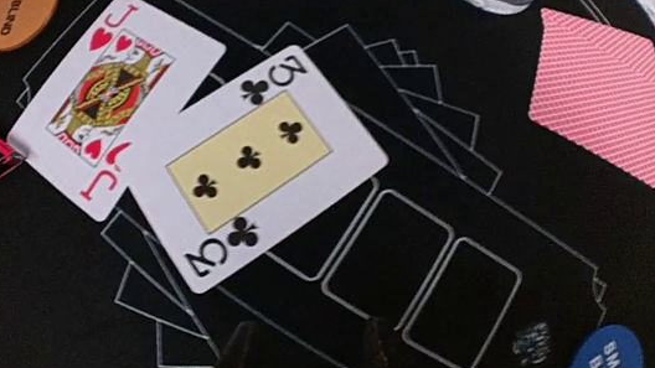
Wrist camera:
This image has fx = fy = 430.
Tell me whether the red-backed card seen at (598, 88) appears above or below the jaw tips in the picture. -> above
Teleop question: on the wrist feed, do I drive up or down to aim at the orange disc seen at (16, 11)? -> up
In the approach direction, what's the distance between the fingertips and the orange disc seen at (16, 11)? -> approx. 0.119 m
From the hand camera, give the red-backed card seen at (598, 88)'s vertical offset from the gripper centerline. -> up: 0.023 m
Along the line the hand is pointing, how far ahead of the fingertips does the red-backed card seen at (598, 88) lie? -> approx. 0.111 m
